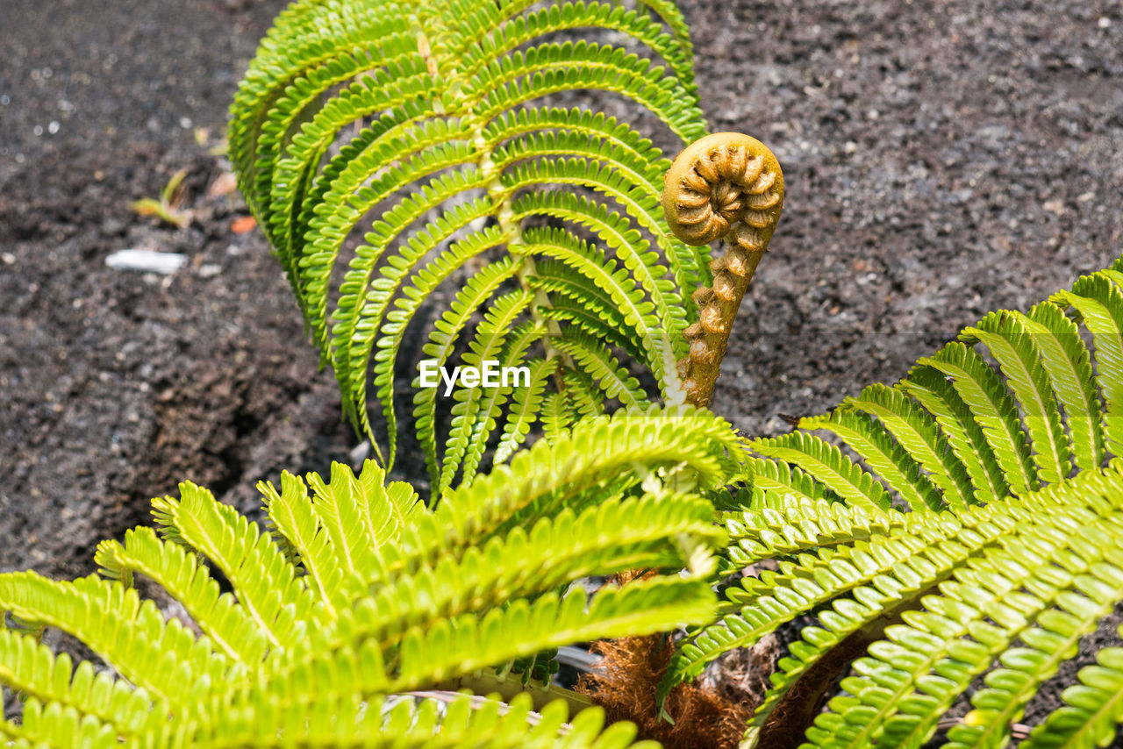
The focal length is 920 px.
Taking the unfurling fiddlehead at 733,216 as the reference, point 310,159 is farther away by 110 millimeters.
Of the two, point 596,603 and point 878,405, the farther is point 878,405.
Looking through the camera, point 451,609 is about 325 millimeters away.
